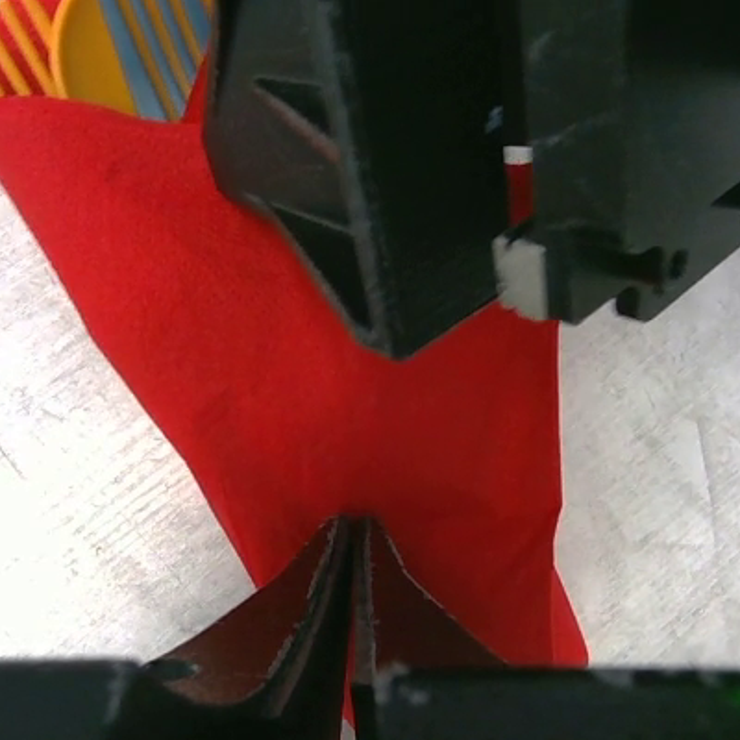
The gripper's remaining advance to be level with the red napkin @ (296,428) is 2 cm.
